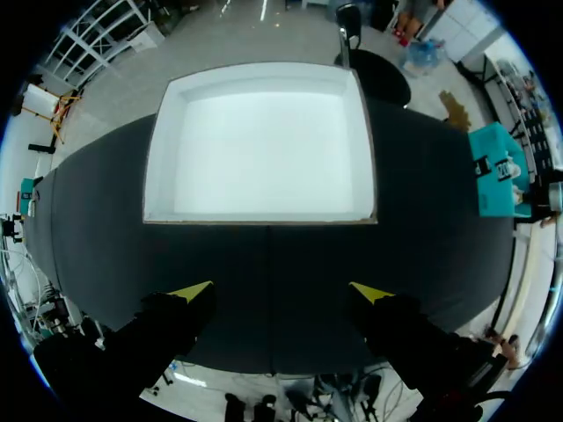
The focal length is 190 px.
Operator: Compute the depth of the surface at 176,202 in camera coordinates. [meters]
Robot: Around 0.353 m.
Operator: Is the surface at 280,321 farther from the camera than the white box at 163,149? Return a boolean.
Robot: True
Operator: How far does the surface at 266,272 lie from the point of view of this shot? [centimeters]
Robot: Around 35.1 cm.
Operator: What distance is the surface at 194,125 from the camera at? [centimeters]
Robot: Around 35.4 cm.
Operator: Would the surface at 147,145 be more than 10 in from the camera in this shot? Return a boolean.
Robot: True
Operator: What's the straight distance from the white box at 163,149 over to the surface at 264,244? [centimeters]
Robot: Around 27.9 cm.
